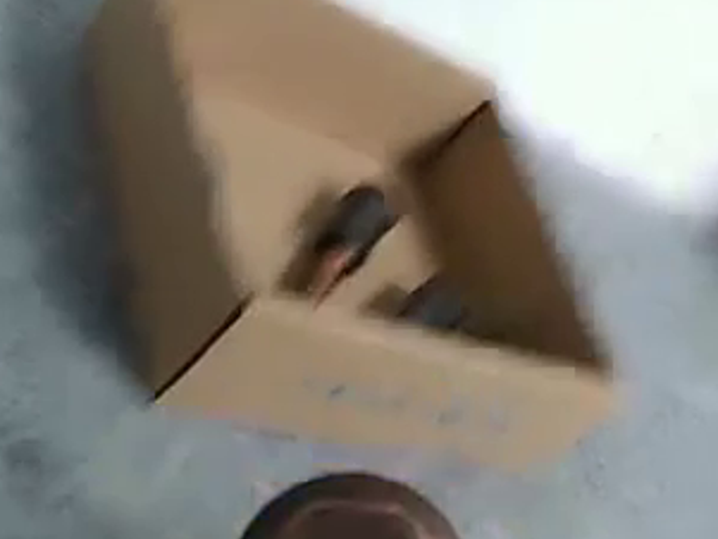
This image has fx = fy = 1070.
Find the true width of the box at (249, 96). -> 7.0 inches
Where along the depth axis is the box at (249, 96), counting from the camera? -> 15.4 inches
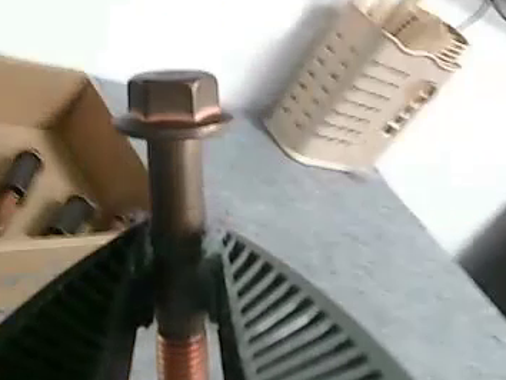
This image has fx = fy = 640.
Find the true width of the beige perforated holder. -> 8.3 inches
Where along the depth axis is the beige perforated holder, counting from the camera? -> 26.2 inches
